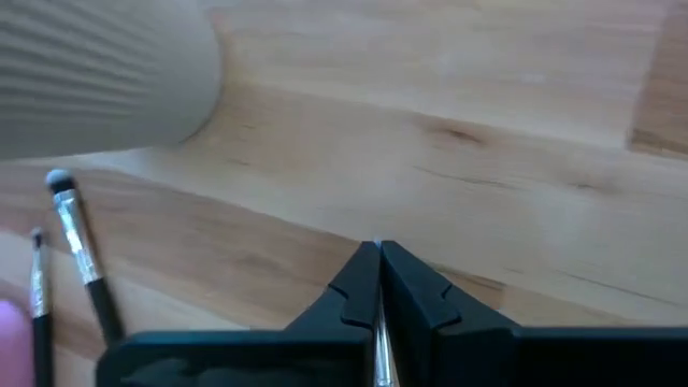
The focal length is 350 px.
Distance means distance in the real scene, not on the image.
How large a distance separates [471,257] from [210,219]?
0.310 ft

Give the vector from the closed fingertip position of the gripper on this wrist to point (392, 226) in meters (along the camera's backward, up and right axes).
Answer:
(-0.003, 0.008, 0.003)

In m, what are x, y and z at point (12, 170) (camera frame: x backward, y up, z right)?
(-0.162, 0.011, -0.159)

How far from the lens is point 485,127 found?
10.2cm

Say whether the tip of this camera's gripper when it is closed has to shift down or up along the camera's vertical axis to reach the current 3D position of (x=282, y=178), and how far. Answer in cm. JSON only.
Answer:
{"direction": "up", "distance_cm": 2.4}

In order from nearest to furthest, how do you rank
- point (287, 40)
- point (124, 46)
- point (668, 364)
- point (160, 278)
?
1. point (668, 364)
2. point (124, 46)
3. point (287, 40)
4. point (160, 278)

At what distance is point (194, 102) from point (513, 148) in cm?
10.2

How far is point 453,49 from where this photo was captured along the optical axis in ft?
0.338

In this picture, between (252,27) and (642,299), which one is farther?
(252,27)

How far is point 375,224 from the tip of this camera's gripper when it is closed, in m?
0.010

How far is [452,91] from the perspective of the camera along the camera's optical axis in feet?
0.341

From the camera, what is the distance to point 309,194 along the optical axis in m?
0.120

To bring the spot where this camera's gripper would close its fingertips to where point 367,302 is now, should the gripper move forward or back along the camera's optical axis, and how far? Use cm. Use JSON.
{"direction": "back", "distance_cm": 4.3}

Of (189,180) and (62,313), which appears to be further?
(62,313)

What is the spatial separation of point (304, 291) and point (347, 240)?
0.082 feet

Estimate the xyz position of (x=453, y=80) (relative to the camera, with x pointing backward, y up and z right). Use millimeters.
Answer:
(-104, 34, 30)

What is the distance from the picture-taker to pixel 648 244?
9.3cm

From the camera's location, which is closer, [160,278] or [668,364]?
[668,364]

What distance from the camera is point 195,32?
11.1 cm

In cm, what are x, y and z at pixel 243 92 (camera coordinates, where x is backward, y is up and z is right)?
(-12.4, 3.6, -3.8)

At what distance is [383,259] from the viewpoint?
0.089m

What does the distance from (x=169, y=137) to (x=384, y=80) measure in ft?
0.251

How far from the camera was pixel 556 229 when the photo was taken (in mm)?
99

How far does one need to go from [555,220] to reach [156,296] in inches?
5.87

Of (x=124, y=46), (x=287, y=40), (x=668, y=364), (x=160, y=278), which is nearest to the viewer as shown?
(x=668, y=364)

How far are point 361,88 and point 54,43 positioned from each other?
76mm

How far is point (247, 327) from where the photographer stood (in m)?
0.131
